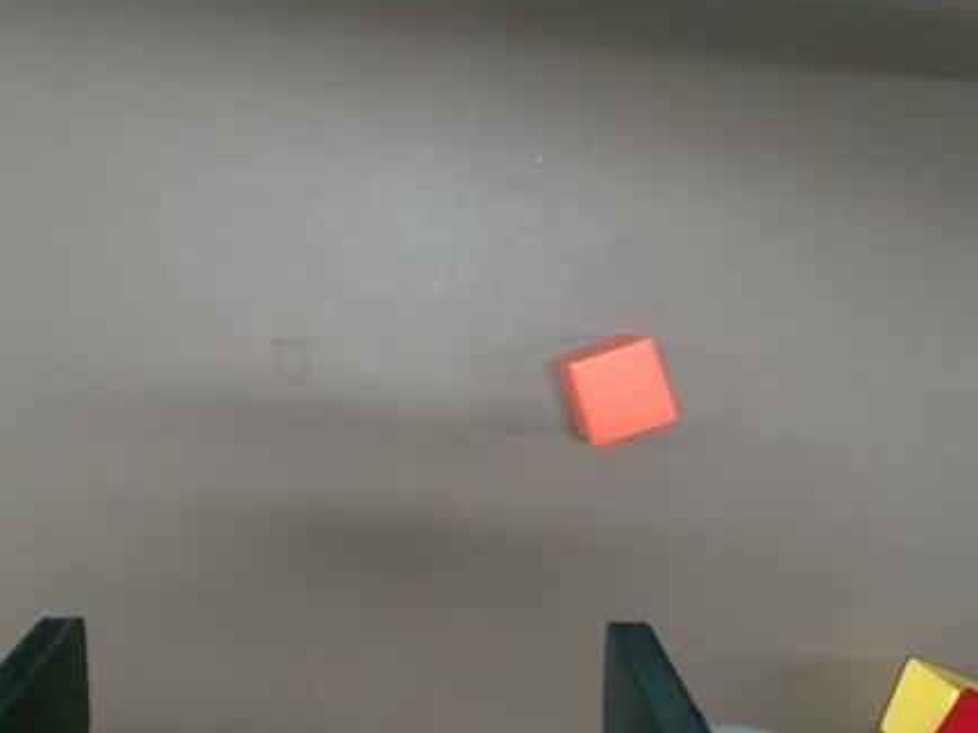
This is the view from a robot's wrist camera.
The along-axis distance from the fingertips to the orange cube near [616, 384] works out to 32.3 cm.
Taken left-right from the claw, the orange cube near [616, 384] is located 12.7 cm to the right.
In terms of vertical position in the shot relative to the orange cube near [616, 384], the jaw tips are further down.
